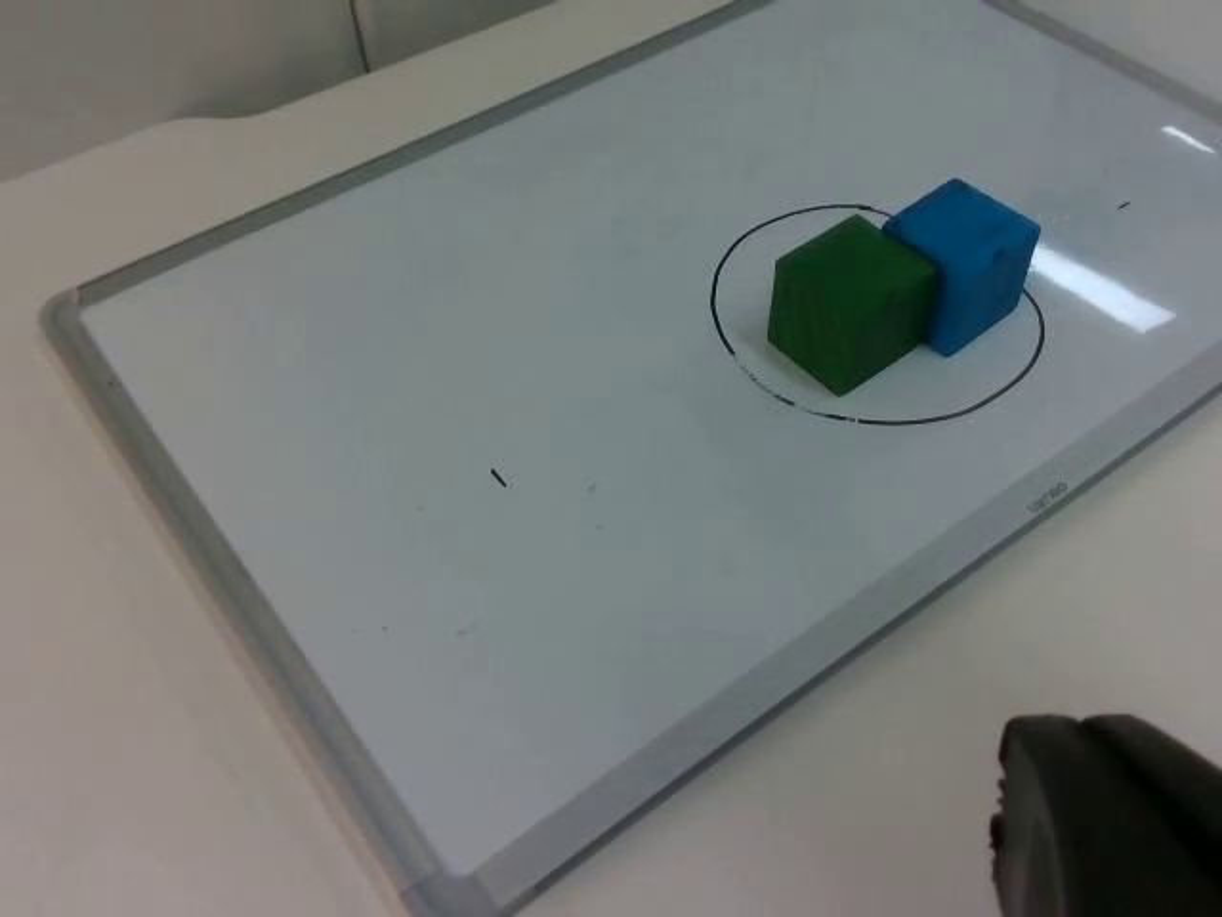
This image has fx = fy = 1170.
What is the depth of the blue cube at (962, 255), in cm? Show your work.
Actual size ~ 6.6 cm
Edge pixels: (925, 198), (1003, 316)
Size in pixels = sqrt((1003 - 925)**2 + (316 - 198)**2) = 141 px
Distance from the camera = focal length * actual size / size in pixels = 1170 * 6.6 / 141 = 54.8 cm
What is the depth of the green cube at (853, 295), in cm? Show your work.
Actual size ~ 6.9 cm
Edge pixels: (799, 365), (897, 241)
Size in pixels = sqrt((897 - 799)**2 + (365 - 241)**2) = 158 px
Distance from the camera = focal length * actual size / size in pixels = 1170 * 6.9 / 158 = 51.1 cm
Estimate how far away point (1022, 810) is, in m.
0.110
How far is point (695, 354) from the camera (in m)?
0.549
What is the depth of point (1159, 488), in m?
0.492
